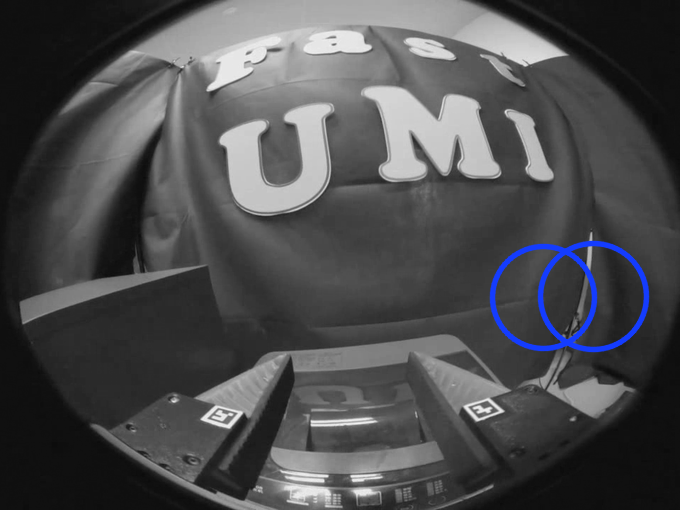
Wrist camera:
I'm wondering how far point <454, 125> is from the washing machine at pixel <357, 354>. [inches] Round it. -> Approx. 24 inches.
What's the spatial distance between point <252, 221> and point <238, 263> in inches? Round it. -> Approx. 5 inches.
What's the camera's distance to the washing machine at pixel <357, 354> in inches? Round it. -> Approx. 14 inches.
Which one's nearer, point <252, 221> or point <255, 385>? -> Point <255, 385>.
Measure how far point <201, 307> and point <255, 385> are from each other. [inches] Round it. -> Approx. 9 inches.
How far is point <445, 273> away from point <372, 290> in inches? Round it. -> Approx. 7 inches.
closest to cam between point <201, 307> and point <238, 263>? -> Point <201, 307>.
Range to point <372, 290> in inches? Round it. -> Approx. 21 inches.
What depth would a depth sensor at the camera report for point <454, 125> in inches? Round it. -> Approx. 17 inches.
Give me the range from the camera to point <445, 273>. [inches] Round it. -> Approx. 20 inches.
